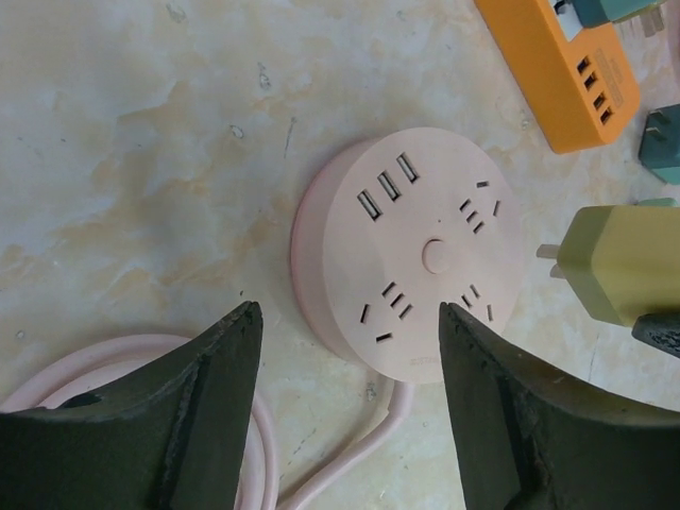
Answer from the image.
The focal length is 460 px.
> Is the orange power strip further left than the gripper is? Return JSON.
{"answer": false}
> How far laterally do the gripper fingers have to travel to be aligned with the teal plug at pixel (678, 146) in centimetres? Return JSON. Count right as positive.
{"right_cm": 21}
> What's the approach distance from the fingertips to the teal plug at pixel (678, 146) in centimetres? Return JSON.
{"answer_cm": 16}
> How far would my fingertips travel in a straight line to get to the yellow plug at pixel (650, 259) in centimetres? Return JSON.
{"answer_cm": 9}
> How much more must the gripper move forward for its fingers to be level with the orange power strip in centimetres? Return JSON.
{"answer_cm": 14}
